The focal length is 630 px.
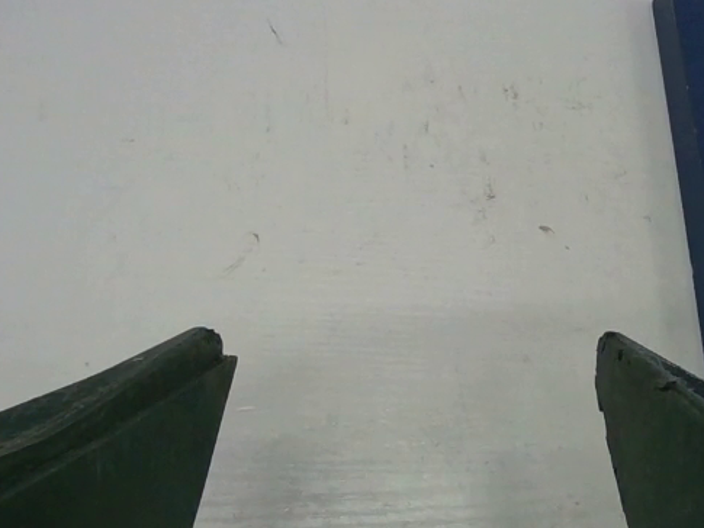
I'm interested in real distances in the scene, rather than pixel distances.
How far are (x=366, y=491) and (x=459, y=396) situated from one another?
4.5cm

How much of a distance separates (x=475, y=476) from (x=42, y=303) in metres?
0.164

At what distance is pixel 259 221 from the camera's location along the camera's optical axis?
0.255 metres

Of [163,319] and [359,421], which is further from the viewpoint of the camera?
[163,319]

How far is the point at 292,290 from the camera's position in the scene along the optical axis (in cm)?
23.9

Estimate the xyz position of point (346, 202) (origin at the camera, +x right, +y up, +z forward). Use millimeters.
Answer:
(-2, 25, 260)

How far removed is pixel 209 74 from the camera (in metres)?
0.298

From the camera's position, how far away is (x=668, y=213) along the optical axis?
0.833 ft

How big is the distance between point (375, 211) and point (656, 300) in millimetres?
117

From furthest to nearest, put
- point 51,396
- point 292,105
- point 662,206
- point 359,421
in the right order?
point 292,105
point 662,206
point 359,421
point 51,396

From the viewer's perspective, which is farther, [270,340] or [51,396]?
[270,340]

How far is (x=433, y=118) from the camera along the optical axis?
28.2cm

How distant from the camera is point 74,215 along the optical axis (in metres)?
0.259

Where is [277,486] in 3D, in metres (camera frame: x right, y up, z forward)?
(-0.023, -0.071, 0.202)

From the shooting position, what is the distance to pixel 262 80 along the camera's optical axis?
296mm

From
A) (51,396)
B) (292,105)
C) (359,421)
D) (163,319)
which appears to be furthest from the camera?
(292,105)

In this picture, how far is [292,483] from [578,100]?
0.693ft

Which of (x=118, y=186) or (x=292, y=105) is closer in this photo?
(x=118, y=186)

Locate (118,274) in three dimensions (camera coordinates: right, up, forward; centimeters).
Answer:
(-8.6, -0.4, 24.4)

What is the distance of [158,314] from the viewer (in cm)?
23.6

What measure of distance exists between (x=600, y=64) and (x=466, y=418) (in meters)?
0.195

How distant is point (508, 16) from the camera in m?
0.317

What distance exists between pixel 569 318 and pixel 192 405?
0.151 m
